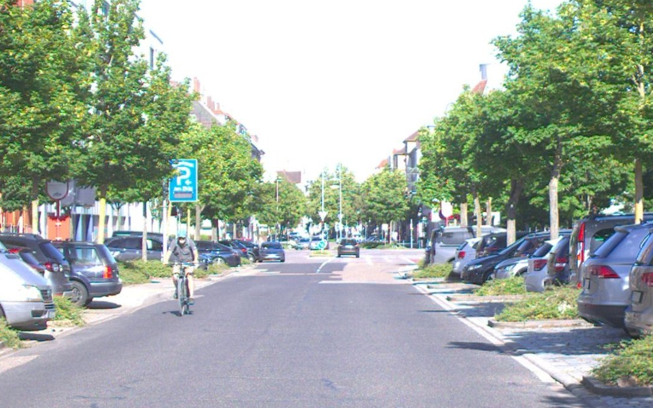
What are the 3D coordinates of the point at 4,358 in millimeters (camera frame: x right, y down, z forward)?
(-4215, 2015, 27394)

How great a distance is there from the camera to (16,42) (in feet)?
121

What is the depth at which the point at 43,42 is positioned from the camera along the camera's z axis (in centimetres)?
3663

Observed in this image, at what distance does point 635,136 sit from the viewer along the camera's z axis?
34664 mm

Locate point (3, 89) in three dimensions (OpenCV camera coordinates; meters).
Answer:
(-6.13, -2.16, 39.88)

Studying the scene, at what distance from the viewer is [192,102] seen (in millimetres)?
61484

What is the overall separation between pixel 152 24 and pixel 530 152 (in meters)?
16.2

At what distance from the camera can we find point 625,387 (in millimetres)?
19979

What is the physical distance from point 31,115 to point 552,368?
14.7 meters

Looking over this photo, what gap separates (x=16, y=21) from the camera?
36137mm

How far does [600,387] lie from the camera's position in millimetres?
21098

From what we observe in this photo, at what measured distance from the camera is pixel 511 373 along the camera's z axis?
904 inches

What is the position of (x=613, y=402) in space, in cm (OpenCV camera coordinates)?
(271, 186, 1963)

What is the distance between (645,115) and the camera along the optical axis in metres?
33.4

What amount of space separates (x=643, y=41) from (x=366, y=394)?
15253 mm

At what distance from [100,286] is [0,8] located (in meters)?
11.3
